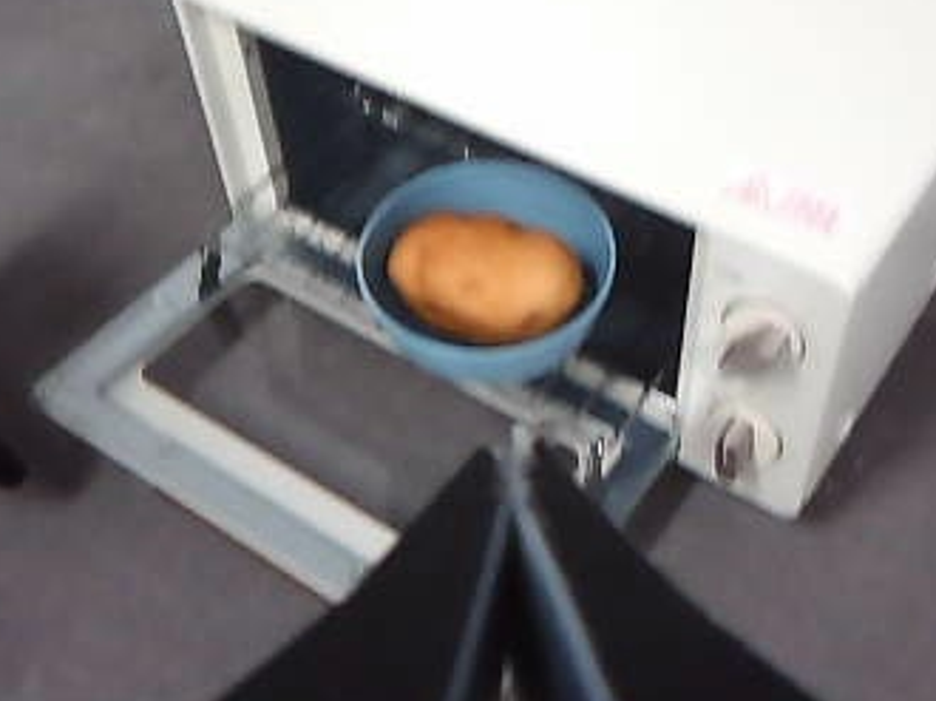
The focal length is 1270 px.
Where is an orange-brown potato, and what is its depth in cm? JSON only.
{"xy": [483, 276], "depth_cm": 58.6}
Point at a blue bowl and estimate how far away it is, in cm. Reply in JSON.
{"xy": [534, 197], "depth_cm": 60.6}
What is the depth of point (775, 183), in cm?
52.2
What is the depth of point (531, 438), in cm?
66.6
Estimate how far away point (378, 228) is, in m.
0.611
